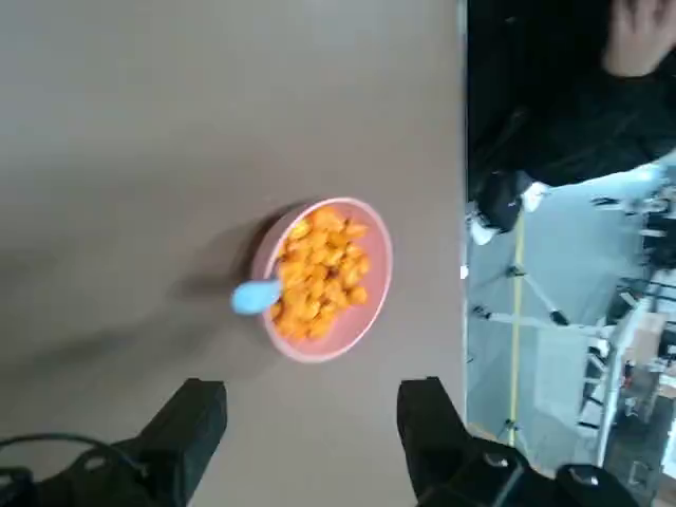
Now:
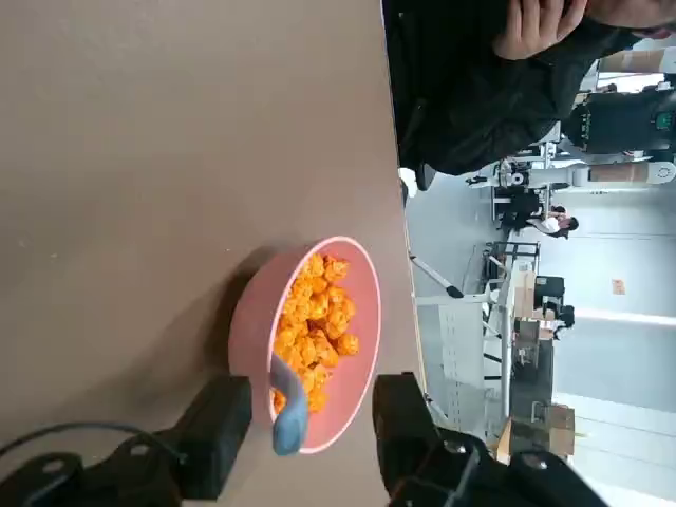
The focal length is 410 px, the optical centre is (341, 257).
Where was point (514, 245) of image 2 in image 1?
[659, 286]
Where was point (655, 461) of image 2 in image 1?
out of view
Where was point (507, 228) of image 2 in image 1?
[655, 266]
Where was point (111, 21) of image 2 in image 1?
[205, 31]
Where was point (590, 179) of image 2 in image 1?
out of view
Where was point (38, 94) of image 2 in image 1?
[153, 75]
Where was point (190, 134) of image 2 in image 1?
[251, 109]
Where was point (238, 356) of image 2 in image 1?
[255, 271]
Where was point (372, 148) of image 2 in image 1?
[431, 142]
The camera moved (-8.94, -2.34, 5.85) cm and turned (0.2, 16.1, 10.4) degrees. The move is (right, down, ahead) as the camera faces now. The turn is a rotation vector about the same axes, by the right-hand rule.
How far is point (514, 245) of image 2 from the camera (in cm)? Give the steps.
In image 1: (659, 286)
Lens distortion: small
Without the rotation = (659, 286) rotated by (-0.2, -16.1, -10.4) degrees = (505, 243)
Parallax in x = 505 - 514 = -9 px, too small to triangulate
Estimated depth ~ 622.6 cm
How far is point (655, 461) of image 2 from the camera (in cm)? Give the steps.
In image 1: out of view, so can't triangulate
Estimated depth ~ 415.1 cm
